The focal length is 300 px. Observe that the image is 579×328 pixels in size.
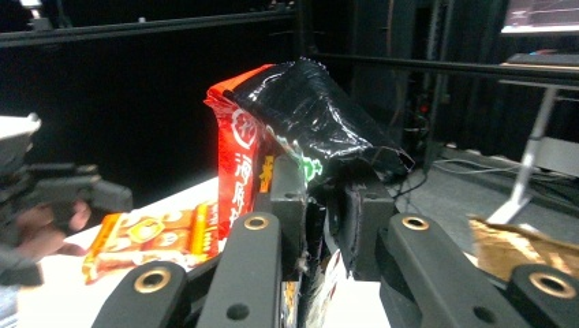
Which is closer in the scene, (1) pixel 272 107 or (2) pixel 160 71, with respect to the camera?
(1) pixel 272 107

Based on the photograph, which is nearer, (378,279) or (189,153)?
(378,279)

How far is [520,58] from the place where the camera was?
1.157m

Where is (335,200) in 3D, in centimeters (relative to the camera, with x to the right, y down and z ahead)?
(1.4, 1.1, 9.0)

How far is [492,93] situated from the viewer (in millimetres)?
1826

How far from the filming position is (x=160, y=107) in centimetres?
123.6

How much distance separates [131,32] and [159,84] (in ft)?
0.687

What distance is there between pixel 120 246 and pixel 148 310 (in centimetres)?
54.7

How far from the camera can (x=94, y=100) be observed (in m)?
1.079

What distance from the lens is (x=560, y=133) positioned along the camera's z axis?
146.1cm

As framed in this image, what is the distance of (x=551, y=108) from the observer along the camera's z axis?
1.267 m

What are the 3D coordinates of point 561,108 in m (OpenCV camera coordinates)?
(1.315, -0.264, 1.421)

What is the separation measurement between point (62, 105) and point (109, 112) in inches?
5.74

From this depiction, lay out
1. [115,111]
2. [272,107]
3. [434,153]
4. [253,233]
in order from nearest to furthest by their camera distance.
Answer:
1. [253,233]
2. [272,107]
3. [115,111]
4. [434,153]

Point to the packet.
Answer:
[307, 116]

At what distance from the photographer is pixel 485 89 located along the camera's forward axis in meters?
1.847

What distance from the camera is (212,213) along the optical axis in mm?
602

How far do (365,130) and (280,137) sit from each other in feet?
0.087
